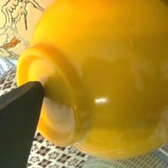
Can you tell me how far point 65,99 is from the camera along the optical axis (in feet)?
0.434

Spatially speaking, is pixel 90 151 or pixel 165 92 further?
pixel 90 151

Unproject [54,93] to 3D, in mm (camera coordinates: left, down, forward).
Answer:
(13, 4, 138)

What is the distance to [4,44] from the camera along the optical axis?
0.698 feet

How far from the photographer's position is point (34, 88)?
0.479 ft

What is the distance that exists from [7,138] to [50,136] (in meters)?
0.037

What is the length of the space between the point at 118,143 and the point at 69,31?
56 mm

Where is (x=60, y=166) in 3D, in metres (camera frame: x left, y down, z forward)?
(0.017, 0.062, 0.236)

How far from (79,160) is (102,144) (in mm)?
104

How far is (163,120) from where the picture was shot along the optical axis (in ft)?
0.453

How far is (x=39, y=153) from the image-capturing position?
226 mm

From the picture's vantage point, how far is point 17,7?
0.641 feet

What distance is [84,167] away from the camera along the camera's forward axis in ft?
0.667

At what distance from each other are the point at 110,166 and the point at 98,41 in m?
0.091

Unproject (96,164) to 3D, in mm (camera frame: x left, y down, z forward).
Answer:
(-9, 50, 191)

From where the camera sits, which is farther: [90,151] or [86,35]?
[90,151]

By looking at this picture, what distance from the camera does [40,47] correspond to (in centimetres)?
13.8

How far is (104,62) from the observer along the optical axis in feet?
0.413

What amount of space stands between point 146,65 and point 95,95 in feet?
0.084

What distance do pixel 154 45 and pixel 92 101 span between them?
3.7 cm
